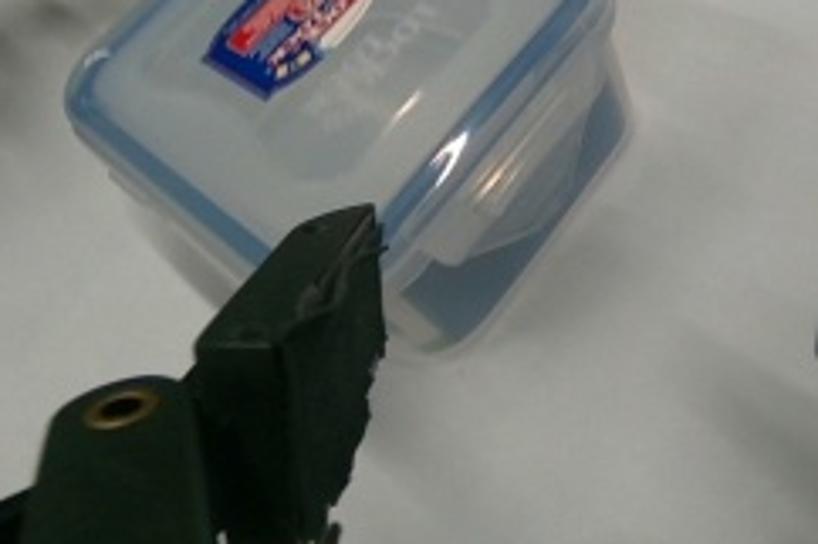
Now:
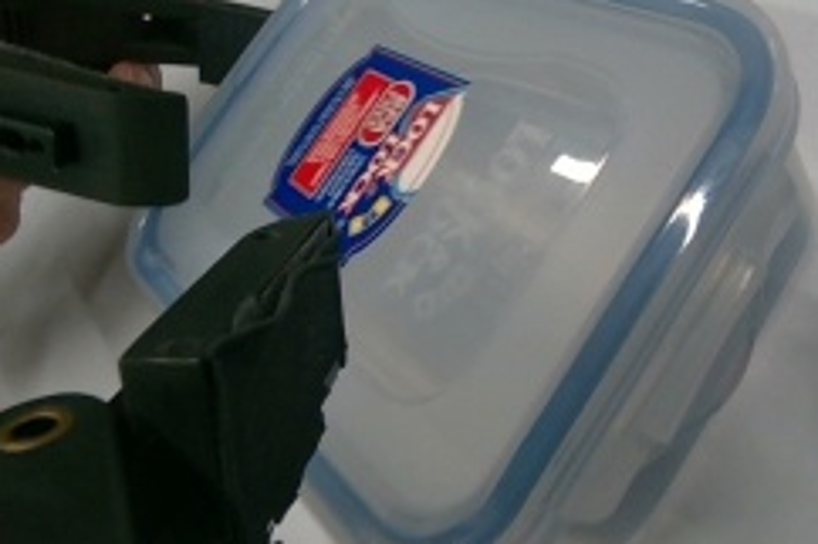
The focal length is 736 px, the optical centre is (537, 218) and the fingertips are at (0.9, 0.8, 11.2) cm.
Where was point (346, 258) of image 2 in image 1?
[272, 94]
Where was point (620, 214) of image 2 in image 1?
[480, 63]
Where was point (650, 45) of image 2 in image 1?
out of view
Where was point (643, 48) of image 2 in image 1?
out of view
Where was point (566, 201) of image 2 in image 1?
[443, 55]
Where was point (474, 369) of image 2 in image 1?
[368, 161]
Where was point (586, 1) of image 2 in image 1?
out of view
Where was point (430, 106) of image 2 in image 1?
out of view
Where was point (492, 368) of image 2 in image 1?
[381, 158]
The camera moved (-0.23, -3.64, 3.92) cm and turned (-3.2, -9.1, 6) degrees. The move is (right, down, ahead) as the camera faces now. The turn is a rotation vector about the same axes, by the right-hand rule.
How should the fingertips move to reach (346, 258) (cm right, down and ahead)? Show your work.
In image 1: (272, 94)
Lens distortion: small
Without the rotation = (272, 94) rotated by (3.2, 9.1, -6) degrees = (383, 79)
Disparity in y = 79 - 258 = -179 px
Pixels from centre = 79 - 218 = -139 px
Depth = (focal length * move down - pixels from centre * move ahead) / disparity = (736 * (-3.64) - (-139) * 3.92) / (-179) = (-2679.04 - (-544.88)) / (-179) = -2134.16 / (-179) = 11.9 cm
Right of the camera = (x - centre x) * depth / focal length = (346 - 537) * 11.9 / 736 = -3.1 cm
Down from the camera = (y - centre y) * depth / focal length = (258 - 218) * 11.9 / 736 = 0.6 cm
Offset = (right, down, depth) - fingertips = (-3.1, 0.6, 11.9) - (0.9, 0.8, 11.2) = (-4.0, -0.2, 0.7) cm
Between the fingers? maybe
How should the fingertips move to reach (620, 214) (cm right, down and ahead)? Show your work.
In image 1: (480, 63)
Lens distortion: small
Without the rotation = (480, 63) rotated by (3.2, 9.1, -6) degrees = (579, 21)
Disparity in y = 21 - 214 = -193 px
Pixels from centre = 21 - 218 = -197 px
Depth = (focal length * move down - pixels from centre * move ahead) / disparity = (736 * (-3.64) - (-197) * 3.92) / (-193) = (-2679.04 - (-772.24)) / (-193) = -1906.8 / (-193) = 9.9 cm
Right of the camera = (x - centre x) * depth / focal length = (620 - 537) * 9.9 / 736 = 1.1 cm
Down from the camera = (y - centre y) * depth / focal length = (214 - 218) * 9.9 / 736 = -0.1 cm
Offset = (right, down, depth) - fingertips = (1.1, -0.1, 9.9) - (0.9, 0.8, 11.2) = (0.2, -0.9, -1.3) cm
Between the fingers? maybe
